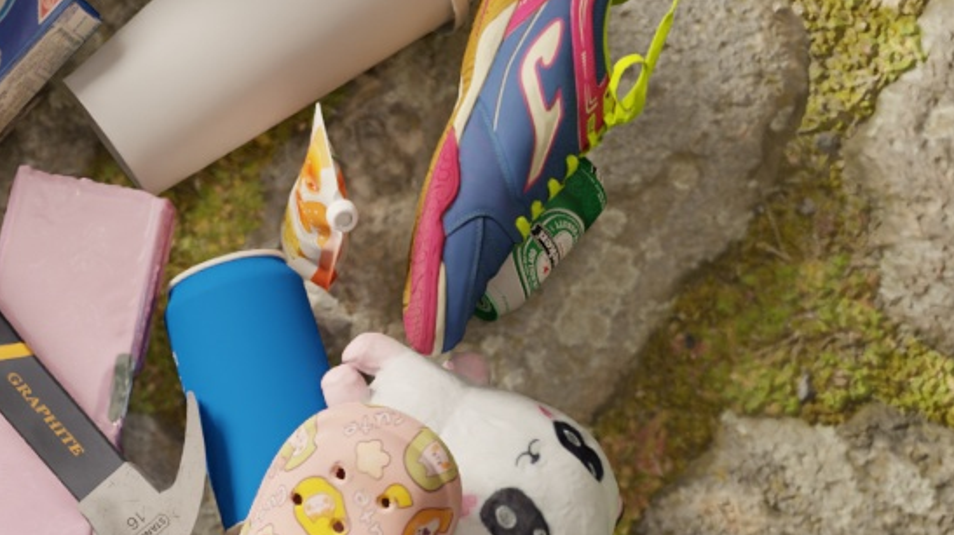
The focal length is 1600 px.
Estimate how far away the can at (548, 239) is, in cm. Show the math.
Edges: (595, 169), (481, 320)
Physical span ~ 10.6 cm
Apparent span = sqrt((595 - 481)**2 + (320 - 169)**2) = 189 px
Depth = focal length * physical span / apparent span = 1600 * 10.6 / 189 = 89.7 cm
